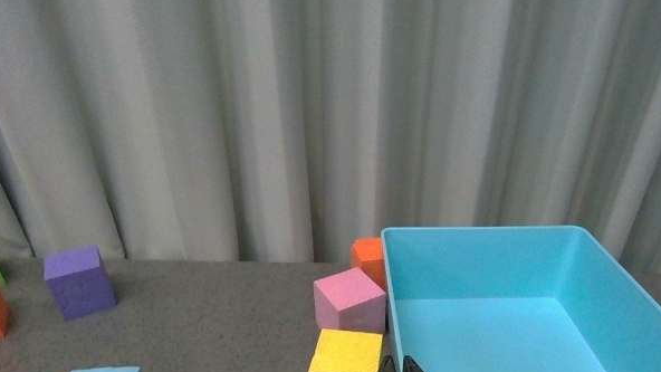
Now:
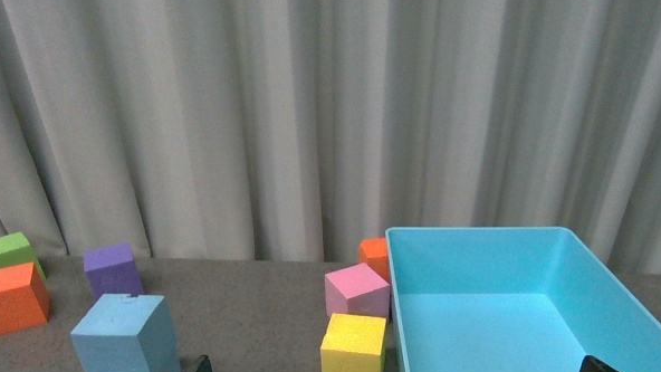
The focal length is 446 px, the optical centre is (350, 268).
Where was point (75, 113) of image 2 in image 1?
[30, 100]
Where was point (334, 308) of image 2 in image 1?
[324, 321]
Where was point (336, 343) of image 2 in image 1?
[326, 366]
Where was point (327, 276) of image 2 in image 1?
[317, 284]
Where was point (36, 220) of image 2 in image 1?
out of view
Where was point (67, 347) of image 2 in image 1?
[26, 368]
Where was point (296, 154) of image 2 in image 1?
[281, 146]
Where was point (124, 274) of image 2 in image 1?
[91, 281]
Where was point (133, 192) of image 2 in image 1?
[102, 189]
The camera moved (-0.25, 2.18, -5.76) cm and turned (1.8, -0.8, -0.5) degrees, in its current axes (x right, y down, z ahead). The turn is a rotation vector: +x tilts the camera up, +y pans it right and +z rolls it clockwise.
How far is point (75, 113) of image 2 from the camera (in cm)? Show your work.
In image 1: (30, 100)
Lens distortion: small
Without the rotation = (30, 100) rotated by (-1.8, 0.8, 0.5) degrees = (44, 115)
Disparity in x = 44 − 75 = -31 px
Pixels from centre = 44 − 350 = -306 px
Depth = (focal length × move right − pixels from centre × move ahead) / disparity = (446 × (-0.25) − (-306) × (-5.76)) / (-31) = (-111.5 − 1762.56) / (-31) = -1874.06 / (-31) = 60.5 cm
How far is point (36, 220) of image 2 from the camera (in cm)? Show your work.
In image 1: out of view, so can't triangulate
Estimated depth ≈ 70.2 cm
